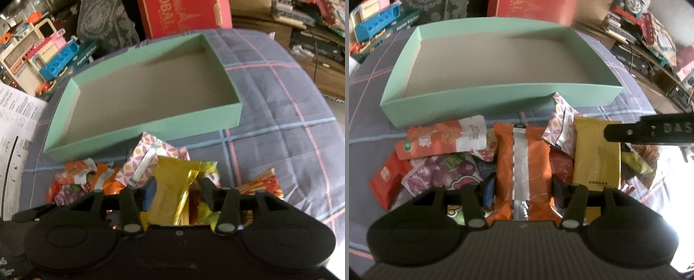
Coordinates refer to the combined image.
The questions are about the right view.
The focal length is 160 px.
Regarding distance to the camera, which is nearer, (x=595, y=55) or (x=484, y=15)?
(x=595, y=55)

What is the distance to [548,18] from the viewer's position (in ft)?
1.653

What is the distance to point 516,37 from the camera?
342mm

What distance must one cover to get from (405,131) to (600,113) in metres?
0.326

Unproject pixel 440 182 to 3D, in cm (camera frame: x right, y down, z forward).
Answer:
(-8.2, 4.4, 14.1)

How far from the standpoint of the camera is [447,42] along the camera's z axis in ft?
0.943

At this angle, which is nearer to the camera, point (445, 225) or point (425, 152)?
point (445, 225)

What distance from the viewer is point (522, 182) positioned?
0.138 m

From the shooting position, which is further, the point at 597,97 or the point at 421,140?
the point at 597,97

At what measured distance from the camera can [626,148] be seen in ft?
0.622

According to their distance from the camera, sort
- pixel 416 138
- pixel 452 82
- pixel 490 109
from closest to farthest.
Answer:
pixel 416 138 < pixel 490 109 < pixel 452 82

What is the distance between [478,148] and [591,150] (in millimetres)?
127

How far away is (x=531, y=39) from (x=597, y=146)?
32.3 centimetres

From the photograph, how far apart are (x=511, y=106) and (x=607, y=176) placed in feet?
0.497

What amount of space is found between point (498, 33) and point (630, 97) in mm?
365

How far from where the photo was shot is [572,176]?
17.9 cm

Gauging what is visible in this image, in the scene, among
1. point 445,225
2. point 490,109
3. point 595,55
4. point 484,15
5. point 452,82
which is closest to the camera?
point 445,225

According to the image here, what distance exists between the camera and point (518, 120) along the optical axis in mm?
227

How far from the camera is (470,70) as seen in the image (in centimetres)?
25.4

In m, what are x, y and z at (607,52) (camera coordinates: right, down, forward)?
(0.307, -0.310, 0.463)

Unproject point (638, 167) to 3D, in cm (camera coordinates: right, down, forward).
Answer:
(14.4, 3.7, 16.0)

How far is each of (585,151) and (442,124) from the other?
6.94 inches

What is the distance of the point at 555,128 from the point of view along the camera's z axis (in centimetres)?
18.4
